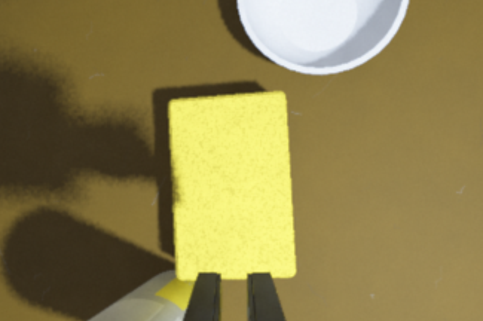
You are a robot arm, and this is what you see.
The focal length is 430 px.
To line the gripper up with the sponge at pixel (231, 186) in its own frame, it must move 0.5 inches up.
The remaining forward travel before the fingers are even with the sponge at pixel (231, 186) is 4.0 inches.
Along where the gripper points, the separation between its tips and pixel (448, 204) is 4.8 inches.
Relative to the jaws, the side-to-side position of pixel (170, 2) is 1.7 inches left.
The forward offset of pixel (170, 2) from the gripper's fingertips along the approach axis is 6.7 inches.
